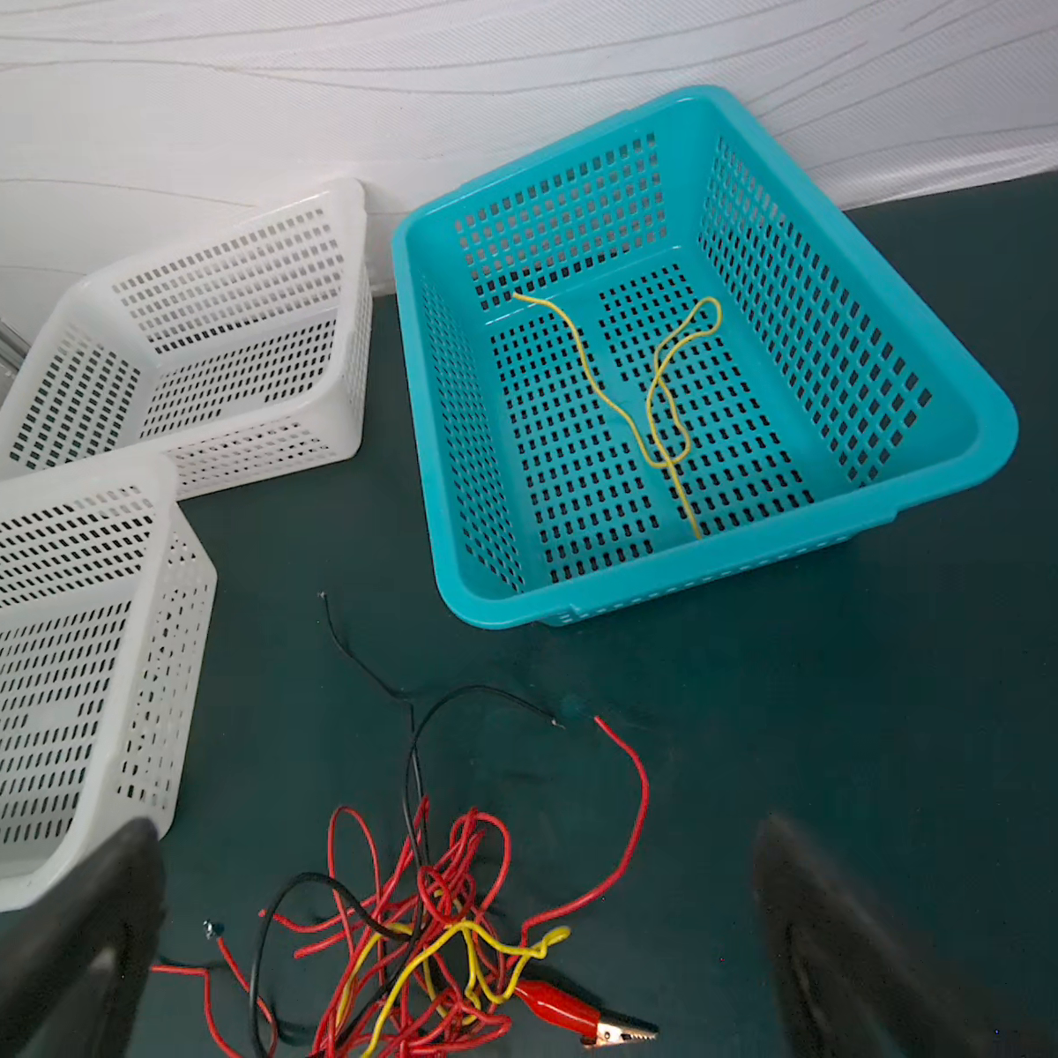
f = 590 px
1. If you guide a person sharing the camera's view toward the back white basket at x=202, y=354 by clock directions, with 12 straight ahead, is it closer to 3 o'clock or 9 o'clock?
9 o'clock.
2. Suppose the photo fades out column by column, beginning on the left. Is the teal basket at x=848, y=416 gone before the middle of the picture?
No.
